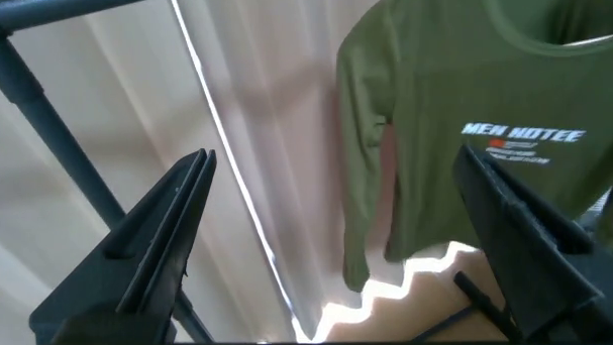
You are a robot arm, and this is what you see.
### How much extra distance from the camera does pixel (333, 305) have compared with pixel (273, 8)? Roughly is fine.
around 62 cm

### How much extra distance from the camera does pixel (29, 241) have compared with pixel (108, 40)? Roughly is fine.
around 9 cm

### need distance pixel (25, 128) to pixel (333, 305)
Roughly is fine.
around 96 cm

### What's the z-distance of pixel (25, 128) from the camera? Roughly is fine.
around 42 cm

